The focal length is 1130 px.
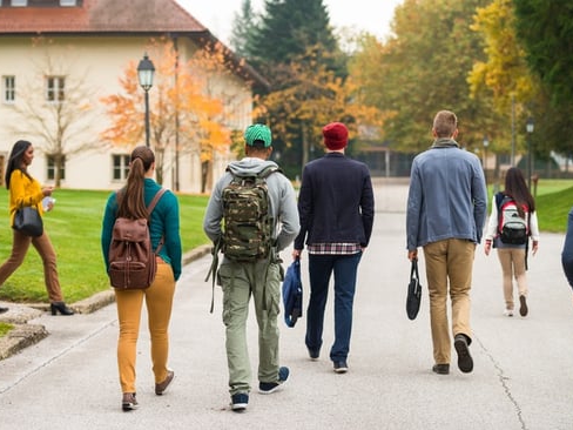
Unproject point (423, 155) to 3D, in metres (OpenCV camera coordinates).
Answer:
(1.06, -0.46, 8.75)

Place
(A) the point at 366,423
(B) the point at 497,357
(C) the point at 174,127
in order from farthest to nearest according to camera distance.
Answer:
(C) the point at 174,127, (B) the point at 497,357, (A) the point at 366,423

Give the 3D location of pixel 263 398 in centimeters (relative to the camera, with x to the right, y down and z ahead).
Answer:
(-16, 125, 768)

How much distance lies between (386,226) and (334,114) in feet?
146

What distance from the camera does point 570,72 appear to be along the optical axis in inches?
1381

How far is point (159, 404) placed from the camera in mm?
7450

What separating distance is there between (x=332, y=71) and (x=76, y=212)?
52.5m

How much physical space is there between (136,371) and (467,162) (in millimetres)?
3029

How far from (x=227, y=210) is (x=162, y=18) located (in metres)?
42.5

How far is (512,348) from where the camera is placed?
395 inches

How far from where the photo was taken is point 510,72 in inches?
1830

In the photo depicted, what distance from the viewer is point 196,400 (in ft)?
24.9

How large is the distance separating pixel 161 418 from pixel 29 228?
4920 mm

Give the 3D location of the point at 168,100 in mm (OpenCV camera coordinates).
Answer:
(-4724, -4583, 45043)

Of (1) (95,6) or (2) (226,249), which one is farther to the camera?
(1) (95,6)

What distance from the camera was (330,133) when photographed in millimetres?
8923

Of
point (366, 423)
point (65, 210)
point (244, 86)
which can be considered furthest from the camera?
point (244, 86)

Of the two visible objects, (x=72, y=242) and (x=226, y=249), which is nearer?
(x=226, y=249)

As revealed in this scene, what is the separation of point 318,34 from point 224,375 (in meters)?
70.1

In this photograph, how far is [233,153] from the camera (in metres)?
53.1

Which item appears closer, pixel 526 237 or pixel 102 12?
pixel 526 237

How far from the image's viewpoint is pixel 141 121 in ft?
151

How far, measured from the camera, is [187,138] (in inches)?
1813
